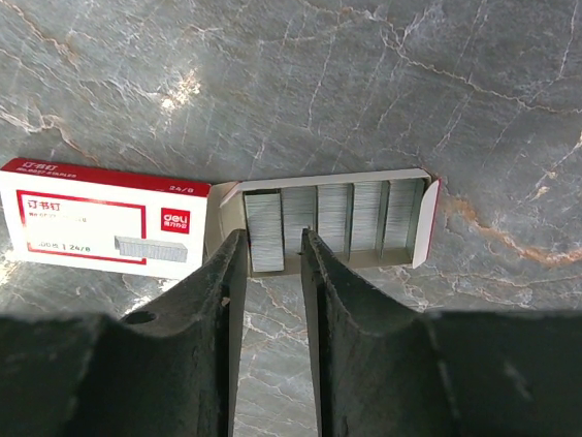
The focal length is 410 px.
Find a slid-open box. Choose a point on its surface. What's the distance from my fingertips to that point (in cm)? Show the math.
Where the fingertips would meet: pixel (272, 239), depth ≈ 14.9 cm
Slid-open box: pixel (72, 215), depth ≈ 13.9 cm
Ahead = object depth - fingertip depth = 13.9 - 14.9 = -1.0 cm
Right of the fingertips ≈ -6.9 cm
Down from the fingertips ≈ -0.9 cm
Total distance = √(ahead² + right² + down²) = √((-1.0)² + (-6.9)² + (-0.9)²) = 7.0 cm
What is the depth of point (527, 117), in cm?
13.9
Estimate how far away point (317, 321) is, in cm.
9.7
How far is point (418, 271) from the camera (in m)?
0.17
